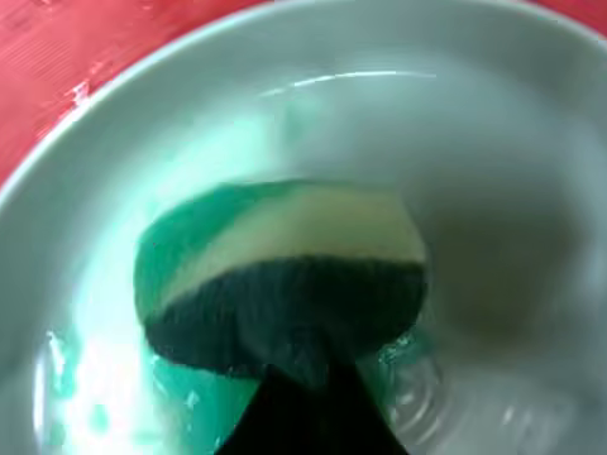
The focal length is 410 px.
please estimate depth for the surface at <154, 54>
Tell me briefly.
=> Somewhere near 8.6 centimetres.
Compute the depth of the surface at <235, 351> in camera coordinates. Answer in a sentence.
=> It's about 9.7 centimetres away.
quick q: the green sponge near <283, 291> under 4 centimetres from the cam?
=> no
How far does the surface at <37, 434> lie from the point of view of this shot? Tell me briefly.
=> 10.1 centimetres from the camera.
distance from camera to the surface at <340, 178>? Answer in a sentence.
=> It's roughly 10.0 centimetres from the lens.
Could you tell me how far apart the surface at <235, 351> and the green sponge near <283, 291> really are? Tell me briefly.
=> ~1.9 centimetres
